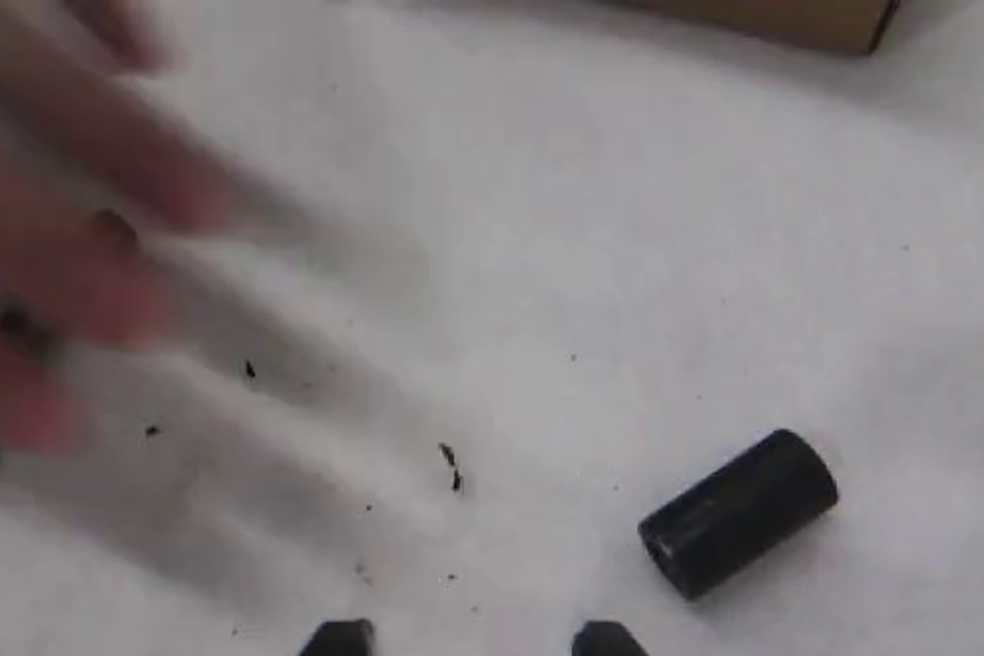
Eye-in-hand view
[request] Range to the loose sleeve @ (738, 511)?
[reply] Approx. 17 centimetres.
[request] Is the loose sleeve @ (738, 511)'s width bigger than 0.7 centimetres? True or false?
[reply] True.
